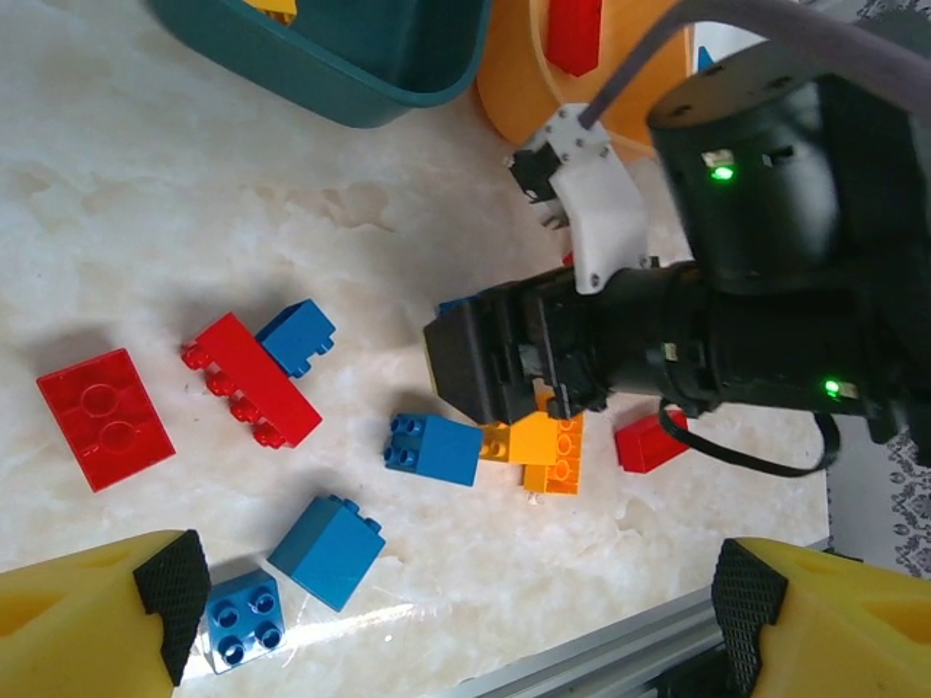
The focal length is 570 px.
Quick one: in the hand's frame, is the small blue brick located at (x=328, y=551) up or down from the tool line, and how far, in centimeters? 12.4 cm down
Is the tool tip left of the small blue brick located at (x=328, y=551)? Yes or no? no
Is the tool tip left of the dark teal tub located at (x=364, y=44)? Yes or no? no
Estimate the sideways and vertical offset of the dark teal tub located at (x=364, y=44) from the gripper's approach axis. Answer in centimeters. 5.5 cm left; 8.8 cm up
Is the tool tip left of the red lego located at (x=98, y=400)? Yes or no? no
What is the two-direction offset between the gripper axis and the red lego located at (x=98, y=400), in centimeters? 14.0 cm left; 4.0 cm down
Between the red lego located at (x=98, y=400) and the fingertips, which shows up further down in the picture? the fingertips
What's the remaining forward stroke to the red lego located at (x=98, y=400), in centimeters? around 11.9 cm
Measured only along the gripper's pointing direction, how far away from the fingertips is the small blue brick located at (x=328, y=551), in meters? around 0.125 m
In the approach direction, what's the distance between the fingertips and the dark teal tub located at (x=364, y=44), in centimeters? around 29.5 cm
